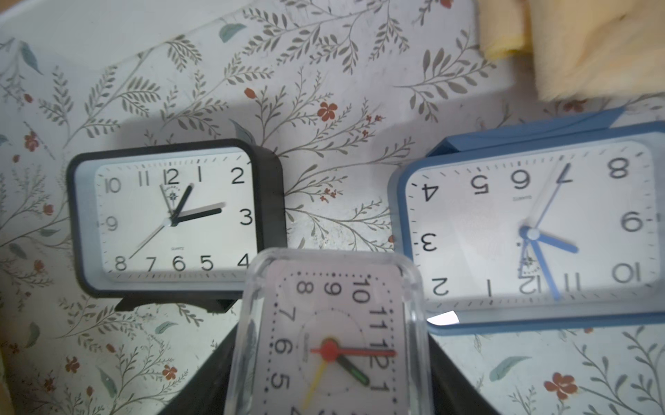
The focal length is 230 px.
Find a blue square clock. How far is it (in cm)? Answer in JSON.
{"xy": [527, 227], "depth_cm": 13.7}
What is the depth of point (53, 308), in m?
0.223
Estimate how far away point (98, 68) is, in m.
0.200
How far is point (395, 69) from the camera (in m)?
0.170
